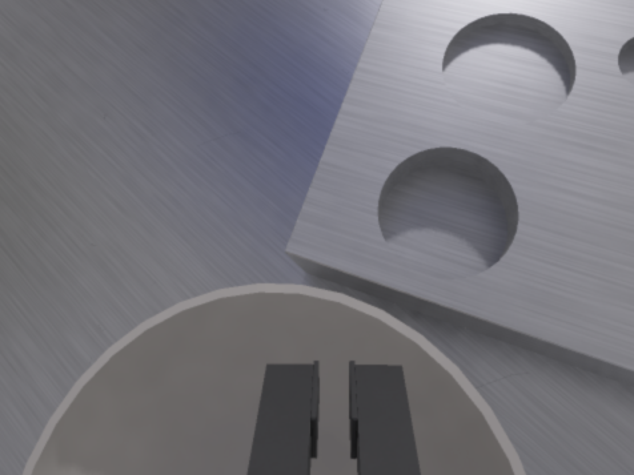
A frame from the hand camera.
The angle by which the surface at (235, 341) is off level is 56 deg.
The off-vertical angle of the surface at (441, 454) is 44 deg.
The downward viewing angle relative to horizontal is 74 deg.
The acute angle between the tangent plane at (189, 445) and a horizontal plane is 36 deg.
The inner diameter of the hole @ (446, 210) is 5 cm.
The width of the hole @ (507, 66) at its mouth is 5 cm.
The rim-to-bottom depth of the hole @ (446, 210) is 2 cm.
